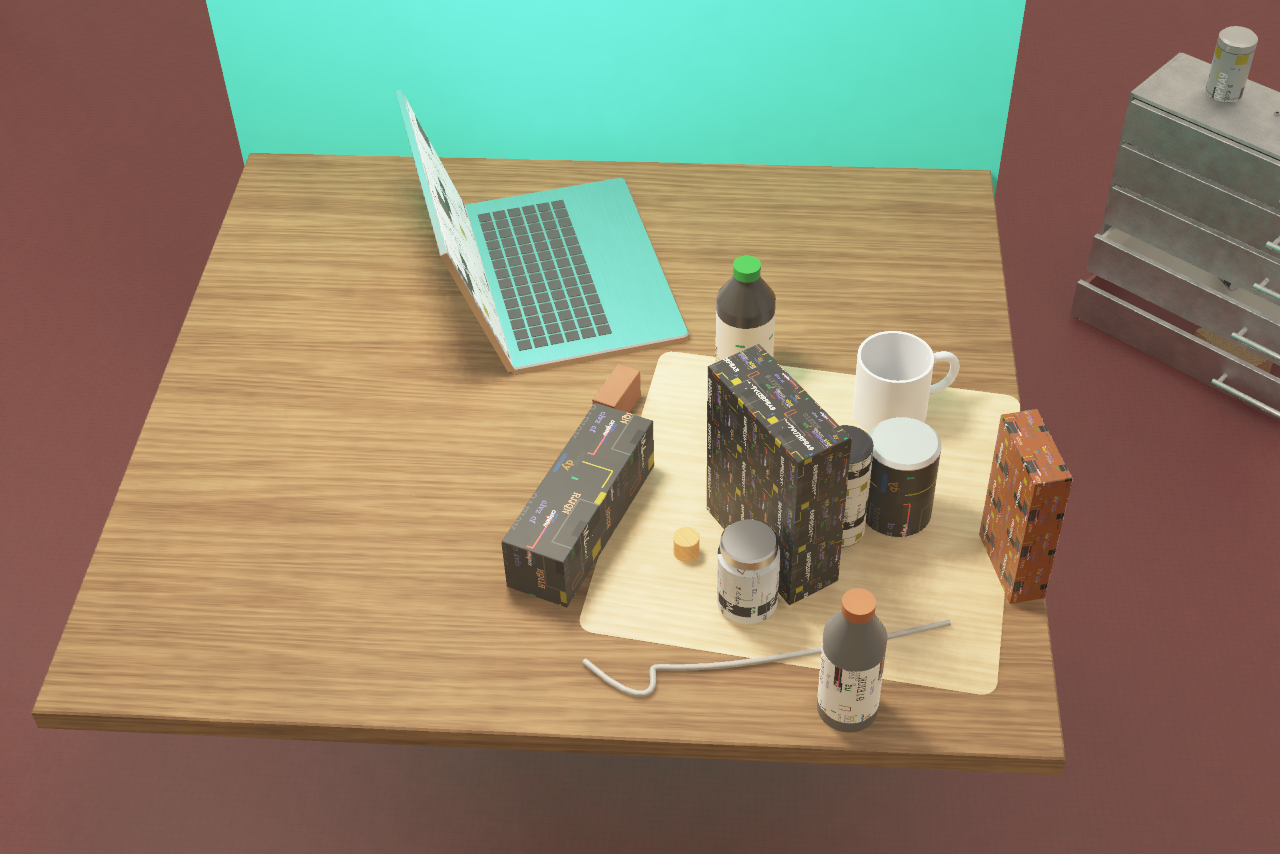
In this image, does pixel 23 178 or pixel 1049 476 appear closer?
pixel 1049 476

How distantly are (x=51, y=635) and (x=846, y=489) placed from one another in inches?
68.97

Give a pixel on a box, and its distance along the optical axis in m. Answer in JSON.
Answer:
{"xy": [578, 505], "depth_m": 1.690}

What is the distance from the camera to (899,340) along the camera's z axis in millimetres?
1849

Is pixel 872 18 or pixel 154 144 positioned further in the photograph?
pixel 154 144

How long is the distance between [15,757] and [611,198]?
4.503 feet

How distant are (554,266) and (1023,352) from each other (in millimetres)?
1509

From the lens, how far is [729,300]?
1.83 m

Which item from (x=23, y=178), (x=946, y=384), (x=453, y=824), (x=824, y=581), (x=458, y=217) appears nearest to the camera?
(x=824, y=581)

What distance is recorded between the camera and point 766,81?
83.15 inches

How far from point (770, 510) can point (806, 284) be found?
0.48 metres

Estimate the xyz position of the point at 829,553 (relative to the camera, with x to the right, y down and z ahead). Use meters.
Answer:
(0.188, 0.125, 1.663)

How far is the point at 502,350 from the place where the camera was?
1898 millimetres

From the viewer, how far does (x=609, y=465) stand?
1728mm

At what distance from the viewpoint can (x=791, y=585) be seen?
1662mm

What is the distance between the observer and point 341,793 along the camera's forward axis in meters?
2.62

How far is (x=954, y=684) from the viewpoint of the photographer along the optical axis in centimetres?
161.3

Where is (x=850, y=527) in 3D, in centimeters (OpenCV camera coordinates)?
(21.4, 10.2, 171.1)
